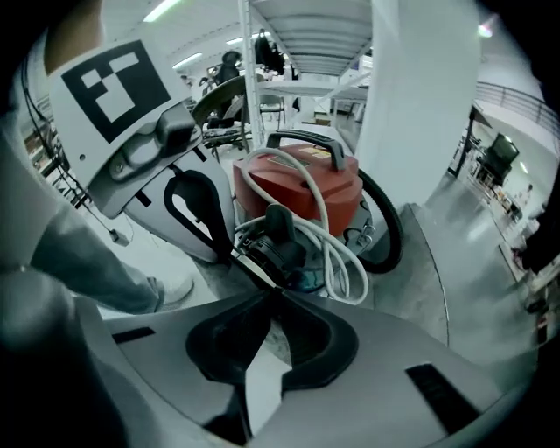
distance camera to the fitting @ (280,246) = 14 cm.
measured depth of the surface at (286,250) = 15 cm.
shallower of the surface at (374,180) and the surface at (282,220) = The surface at (282,220).
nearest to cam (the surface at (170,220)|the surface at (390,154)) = The surface at (170,220).
